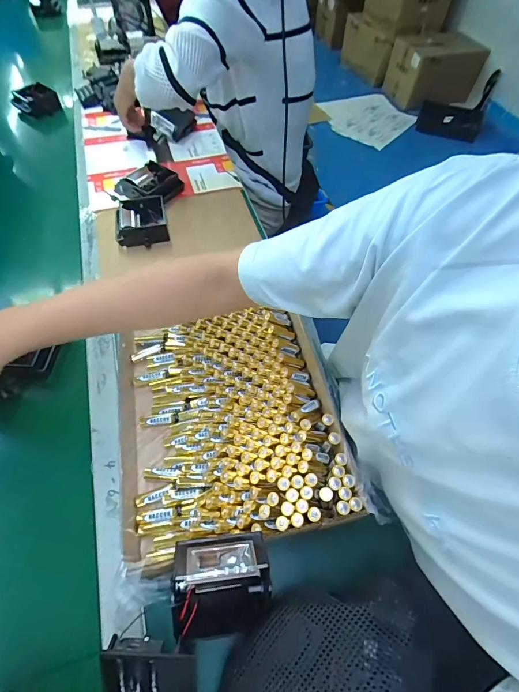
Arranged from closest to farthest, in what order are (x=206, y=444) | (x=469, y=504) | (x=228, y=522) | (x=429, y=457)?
(x=469, y=504), (x=429, y=457), (x=228, y=522), (x=206, y=444)

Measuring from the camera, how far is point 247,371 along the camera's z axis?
47.0 cm

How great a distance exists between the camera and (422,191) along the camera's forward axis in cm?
26.8

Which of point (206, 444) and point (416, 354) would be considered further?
point (206, 444)

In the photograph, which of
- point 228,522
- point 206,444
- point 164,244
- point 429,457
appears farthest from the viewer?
point 164,244

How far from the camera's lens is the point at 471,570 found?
24.7cm

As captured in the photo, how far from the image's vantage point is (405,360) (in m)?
0.28

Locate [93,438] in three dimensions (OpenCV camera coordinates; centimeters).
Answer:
(-22.1, 12.3, 46.3)

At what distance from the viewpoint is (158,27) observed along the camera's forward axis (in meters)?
1.21

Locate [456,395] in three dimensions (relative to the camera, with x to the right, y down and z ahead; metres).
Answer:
(0.136, 0.034, 0.240)

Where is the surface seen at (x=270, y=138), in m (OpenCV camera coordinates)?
(0.027, -0.502, 0.842)

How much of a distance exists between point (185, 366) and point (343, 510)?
0.27 meters

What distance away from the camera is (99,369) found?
506 mm

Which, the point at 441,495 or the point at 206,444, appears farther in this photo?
the point at 206,444

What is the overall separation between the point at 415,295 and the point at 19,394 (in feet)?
1.73

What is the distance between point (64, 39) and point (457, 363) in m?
1.96

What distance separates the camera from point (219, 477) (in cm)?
39.9

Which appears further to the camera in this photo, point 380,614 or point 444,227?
point 380,614

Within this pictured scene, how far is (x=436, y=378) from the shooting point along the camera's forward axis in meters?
0.26

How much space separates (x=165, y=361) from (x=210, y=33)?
54.3 cm

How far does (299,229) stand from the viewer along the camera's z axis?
363 millimetres

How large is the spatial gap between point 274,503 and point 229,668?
14.4cm

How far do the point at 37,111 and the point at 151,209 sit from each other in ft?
1.94
